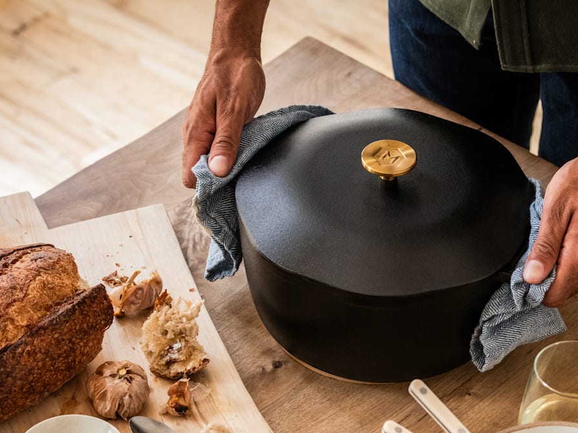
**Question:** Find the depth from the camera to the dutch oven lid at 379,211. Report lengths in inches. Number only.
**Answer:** 47.5

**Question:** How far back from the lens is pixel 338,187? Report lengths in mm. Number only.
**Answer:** 1233

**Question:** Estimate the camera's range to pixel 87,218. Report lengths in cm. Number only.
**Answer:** 145.9

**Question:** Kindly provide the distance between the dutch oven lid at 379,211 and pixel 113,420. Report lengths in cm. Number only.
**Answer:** 29.5

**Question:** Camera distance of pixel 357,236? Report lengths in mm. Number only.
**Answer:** 1191

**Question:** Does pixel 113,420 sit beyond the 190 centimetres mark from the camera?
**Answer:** No.

